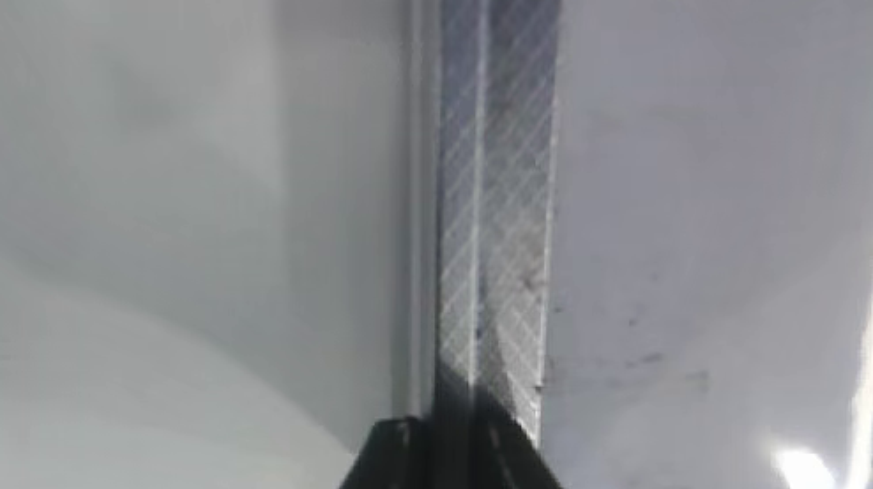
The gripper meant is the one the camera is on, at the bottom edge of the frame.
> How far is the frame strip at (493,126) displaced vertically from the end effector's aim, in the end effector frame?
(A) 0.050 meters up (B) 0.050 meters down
A
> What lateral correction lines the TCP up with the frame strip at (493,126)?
0.005 meters right
